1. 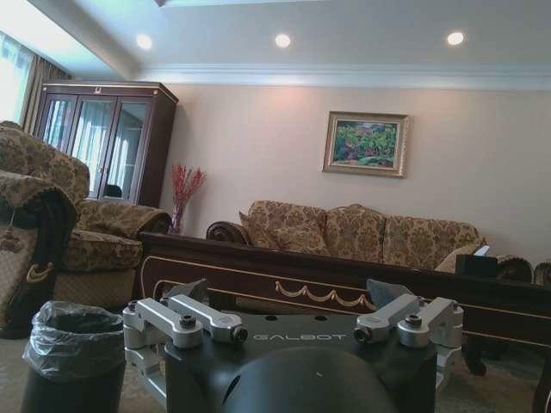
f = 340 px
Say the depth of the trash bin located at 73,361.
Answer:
2.6 feet, roughly.
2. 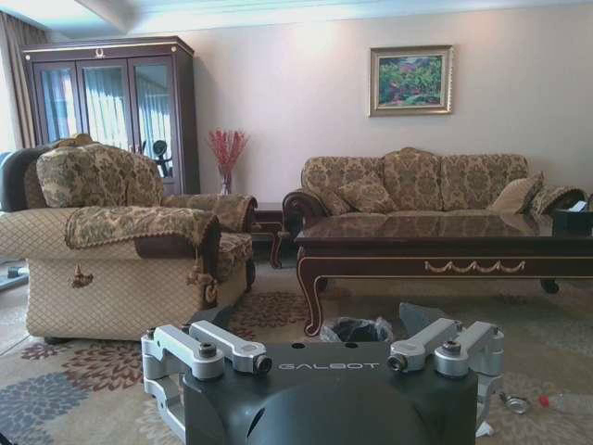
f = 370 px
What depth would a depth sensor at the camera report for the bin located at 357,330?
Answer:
Maybe 4.6 feet.
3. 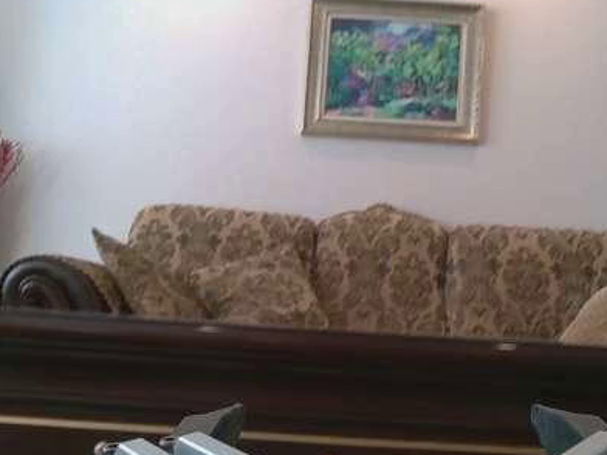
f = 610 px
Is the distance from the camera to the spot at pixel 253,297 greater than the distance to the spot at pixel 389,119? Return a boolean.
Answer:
False
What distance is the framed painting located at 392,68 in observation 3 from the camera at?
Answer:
Roughly 9.4 feet from the viewpoint.
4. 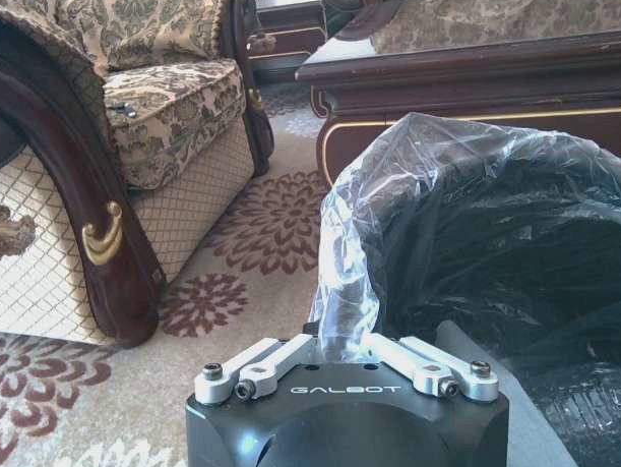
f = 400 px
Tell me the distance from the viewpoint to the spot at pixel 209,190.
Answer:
It's about 3.8 feet away.
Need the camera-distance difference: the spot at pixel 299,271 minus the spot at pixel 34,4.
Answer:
Depth difference is -0.7 feet.
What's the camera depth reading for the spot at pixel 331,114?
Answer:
I'd say 2.2 feet.
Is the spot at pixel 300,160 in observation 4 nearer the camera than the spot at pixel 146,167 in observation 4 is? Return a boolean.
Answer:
False
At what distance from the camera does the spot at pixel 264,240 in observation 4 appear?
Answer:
Depth: 3.8 feet.
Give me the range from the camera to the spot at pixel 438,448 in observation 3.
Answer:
The camera is 1.9 feet from the spot at pixel 438,448 in observation 3.
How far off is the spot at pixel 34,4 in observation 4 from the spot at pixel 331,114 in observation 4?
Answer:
Roughly 3.8 feet in a straight line.
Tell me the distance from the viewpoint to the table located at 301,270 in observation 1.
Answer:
4.4 feet, roughly.
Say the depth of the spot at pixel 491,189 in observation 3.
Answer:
About 9.0 feet.
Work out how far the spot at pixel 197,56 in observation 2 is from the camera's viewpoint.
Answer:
About 12.5 feet from the camera.
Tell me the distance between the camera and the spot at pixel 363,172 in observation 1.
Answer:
It's about 11.4 feet away.
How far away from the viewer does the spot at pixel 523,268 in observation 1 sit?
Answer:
The camera is 7.2 feet from the spot at pixel 523,268 in observation 1.
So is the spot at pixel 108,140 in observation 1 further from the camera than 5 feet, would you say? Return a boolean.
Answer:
True
